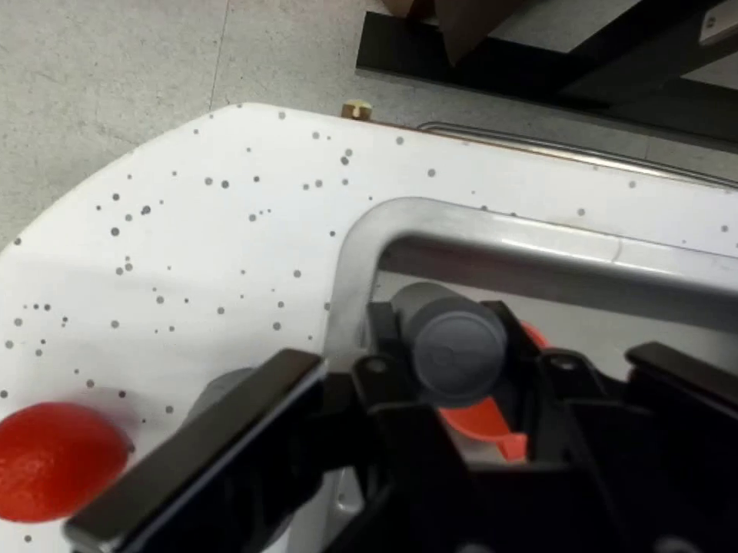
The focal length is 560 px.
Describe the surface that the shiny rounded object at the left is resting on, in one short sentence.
It is resting on a white countertop with grey speckles.
From the camera's point of view, which is nearer: the point located at (483, 421) or pixel (157, 80)?
point located at (483, 421)
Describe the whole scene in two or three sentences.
A black gripper is over a white, grey-speckled counter with a metal sink set into it. A grey cylindrical object is between the gripper's fingers, and an orange-red object lies in the sink below. A shiny red rounded object sits on the counter at the left, and a pale floor is visible beyond the counter.
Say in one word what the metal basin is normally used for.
Washing
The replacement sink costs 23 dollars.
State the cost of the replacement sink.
23 dollars
